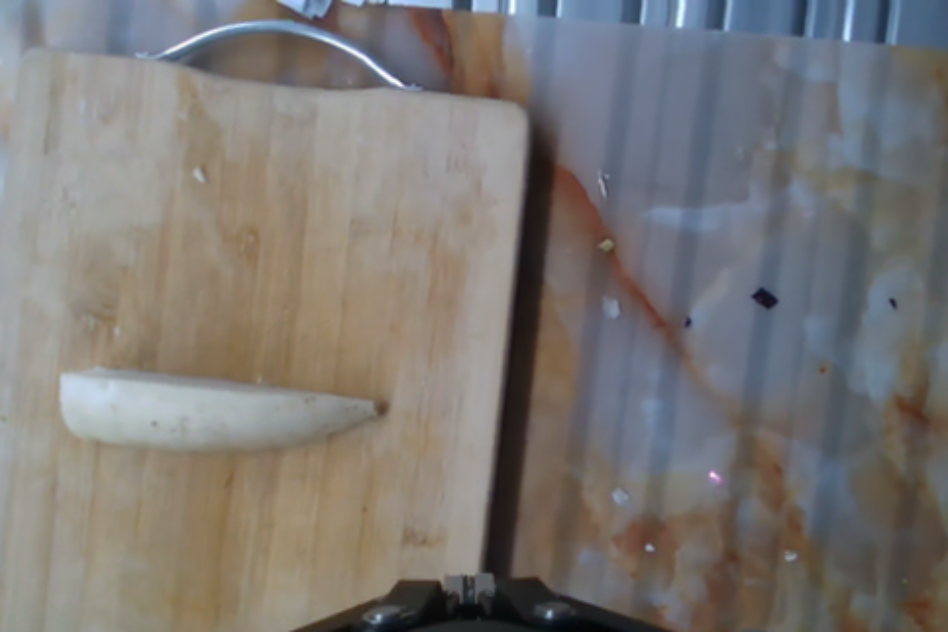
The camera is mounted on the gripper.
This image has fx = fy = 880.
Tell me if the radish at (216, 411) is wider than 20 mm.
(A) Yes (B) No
(A)
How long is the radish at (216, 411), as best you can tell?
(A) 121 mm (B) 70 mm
(A)
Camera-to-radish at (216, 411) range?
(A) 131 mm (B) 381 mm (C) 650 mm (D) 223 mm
(B)
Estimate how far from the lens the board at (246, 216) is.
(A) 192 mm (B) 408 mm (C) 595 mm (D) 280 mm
(B)
